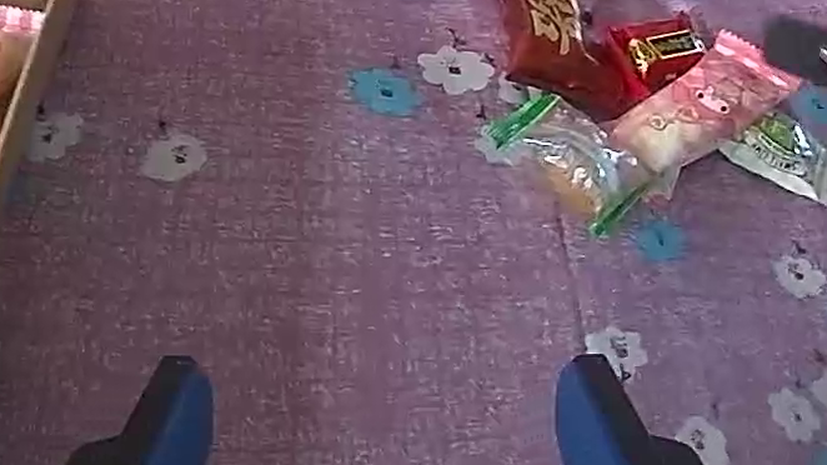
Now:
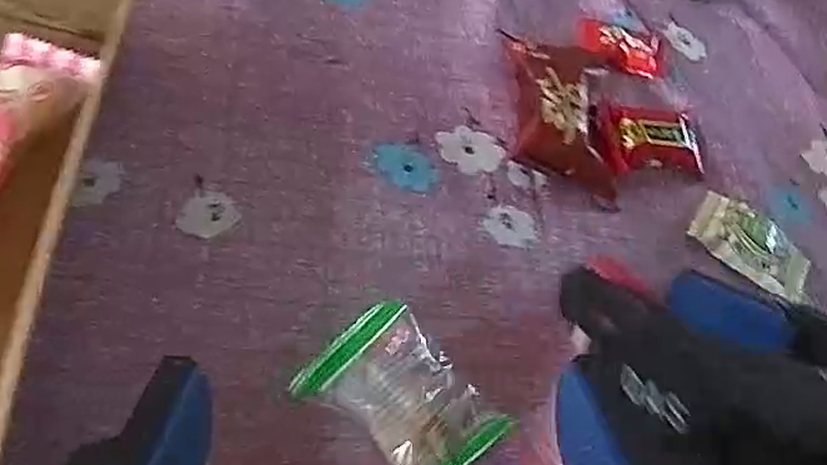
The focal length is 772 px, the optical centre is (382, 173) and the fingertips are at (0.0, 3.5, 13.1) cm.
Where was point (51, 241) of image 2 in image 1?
out of view
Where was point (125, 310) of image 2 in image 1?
[88, 262]
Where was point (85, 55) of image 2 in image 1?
[35, 11]
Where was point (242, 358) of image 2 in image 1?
[212, 301]
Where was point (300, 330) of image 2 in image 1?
[274, 268]
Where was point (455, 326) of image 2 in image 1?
[446, 251]
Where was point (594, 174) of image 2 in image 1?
[594, 84]
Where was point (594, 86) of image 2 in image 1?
out of view
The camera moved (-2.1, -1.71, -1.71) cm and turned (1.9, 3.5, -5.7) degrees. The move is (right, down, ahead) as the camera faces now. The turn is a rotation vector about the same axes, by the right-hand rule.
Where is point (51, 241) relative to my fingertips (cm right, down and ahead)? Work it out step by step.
Same point in image 1: out of view, so can't triangulate
Depth by eye ~ 17.1 cm
Right of the camera ~ -7.8 cm
Down from the camera ~ 1.6 cm
Offset = (right, down, depth) - fingertips = (-7.8, 1.6, 17.1) - (0.0, 3.5, 13.1) = (-7.8, -1.9, 4.0) cm
Between the fingers? no
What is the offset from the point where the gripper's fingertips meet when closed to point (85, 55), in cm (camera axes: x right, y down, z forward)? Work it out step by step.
Same point in image 1: (35, 11)
Lens distortion: too large to triangulate
Depth by eye ~ 24.9 cm
Right of the camera ~ -10.2 cm
Down from the camera ~ -4.0 cm
Offset = (right, down, depth) - fingertips = (-10.2, -4.0, 24.9) - (0.0, 3.5, 13.1) = (-10.2, -7.5, 11.8) cm
Between the fingers? no
